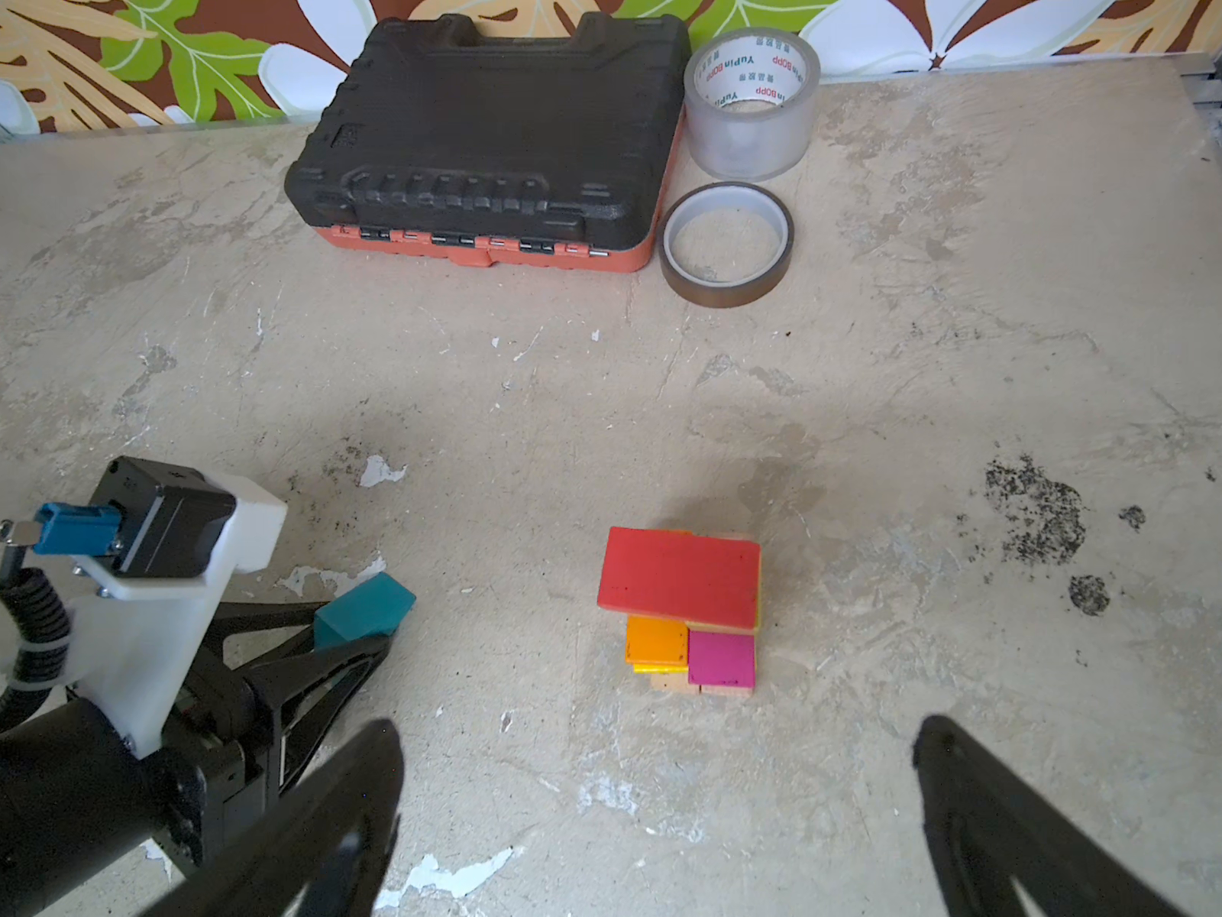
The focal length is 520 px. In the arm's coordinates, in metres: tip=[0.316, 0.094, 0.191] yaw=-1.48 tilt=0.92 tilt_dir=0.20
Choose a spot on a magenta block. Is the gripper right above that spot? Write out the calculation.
Magenta block: at (723, 658)
Spot straight below the gripper: (699, 728)
Gap right in the image ≈ 0.014 m
Gap up in the image ≈ 0.026 m
Image right, in the arm's axes = (cos(yaw), sin(yaw)) = (cos(-1.48), sin(-1.48)) = (0.091, -0.996)
Image up, in the arm's axes = (-sin(yaw), cos(yaw)) = (0.996, 0.091)
Move = gap right × image right + gap up × image up = 0.014 × (0.091, -0.996) + 0.026 × (0.996, 0.091) = (0.027, -0.012) m
Target = tip + move = (0.316, 0.094) + (0.027, -0.012) = (0.343, 0.082) m
Length of the move = √(0.027² + (-0.012)²) = 0.030 m
Lined up (within 0.02 m)? 0.030 ≥ 0.02, so no
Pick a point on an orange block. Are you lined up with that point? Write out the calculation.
Orange block: at (657, 643)
Spot straight below the gripper: (699, 728)
Gap right in the image ≈ -0.015 m
Gap up in the image ≈ 0.033 m
Image right, in the arm's axes = (cos(yaw), sin(yaw)) = (cos(-1.48), sin(-1.48)) = (0.091, -0.996)
Image up, in the arm's axes = (-sin(yaw), cos(yaw)) = (0.996, 0.091)
Move = gap right × image right + gap up × image up = -0.015 × (0.091, -0.996) + 0.033 × (0.996, 0.091) = (0.032, 0.018) m
Target = tip + move = (0.316, 0.094) + (0.032, 0.018) = (0.348, 0.112) m
Length of the move = √(0.032² + 0.018²) = 0.037 m
Lined up (within 0.02 m)? 0.037 ≥ 0.02, so no
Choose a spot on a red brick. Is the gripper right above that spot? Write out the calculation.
Red brick: at (677, 579)
Spot straight below the gripper: (699, 728)
Gap right in the image ≈ -0.002 m
Gap up in the image ≈ 0.049 m
Image right, in the arm's axes = (cos(yaw), sin(yaw)) = (cos(-1.48), sin(-1.48)) = (0.091, -0.996)
Image up, in the arm's axes = (-sin(yaw), cos(yaw)) = (0.996, 0.091)
Move = gap right × image right + gap up × image up = -0.002 × (0.091, -0.996) + 0.049 × (0.996, 0.091) = (0.049, 0.006) m
Target = tip + move = (0.316, 0.094) + (0.049, 0.006) = (0.365, 0.100) m
Length of the move = √(0.049² + 0.006²) = 0.049 m
Lined up (within 0.02 m)? 0.049 ≥ 0.02, so no
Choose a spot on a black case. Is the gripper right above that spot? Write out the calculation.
Black case: at (486, 136)
Spot straight below the gripper: (699, 728)
Gap right in the image ≈ -0.127 m
Gap up in the image ≈ 0.341 m
Image right, in the arm's axes = (cos(yaw), sin(yaw)) = (cos(-1.48), sin(-1.48)) = (0.091, -0.996)
Image up, in the arm's axes = (-sin(yaw), cos(yaw)) = (0.996, 0.091)
Move = gap right × image right + gap up × image up = -0.127 × (0.091, -0.996) + 0.341 × (0.996, 0.091) = (0.328, 0.158) m
Target = tip + move = (0.316, 0.094) + (0.328, 0.158) = (0.644, 0.252) m
Length of the move = √(0.328² + 0.158²) = 0.364 m
Lined up (within 0.02 m)? 0.364 ≥ 0.02, so no
